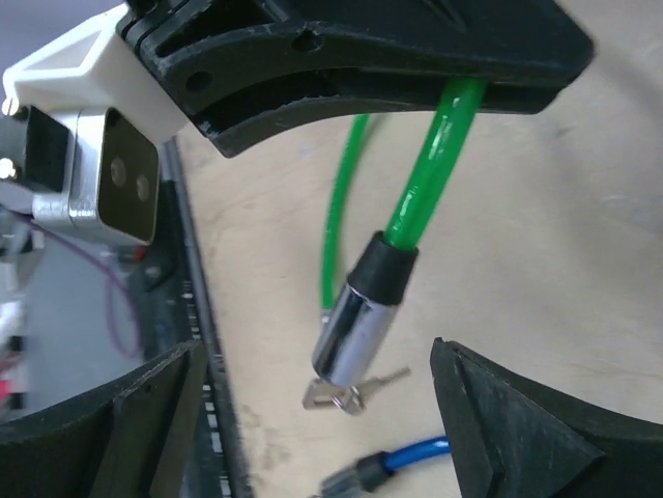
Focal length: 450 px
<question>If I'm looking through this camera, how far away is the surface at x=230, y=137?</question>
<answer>16.1 cm</answer>
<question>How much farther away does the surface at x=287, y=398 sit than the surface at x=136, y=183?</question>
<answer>24.5 cm</answer>
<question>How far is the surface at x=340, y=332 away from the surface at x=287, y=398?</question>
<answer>27.3 cm</answer>
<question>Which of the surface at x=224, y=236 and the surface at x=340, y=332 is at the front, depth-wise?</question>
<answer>the surface at x=340, y=332</answer>
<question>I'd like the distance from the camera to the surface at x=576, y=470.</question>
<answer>6.4 cm</answer>
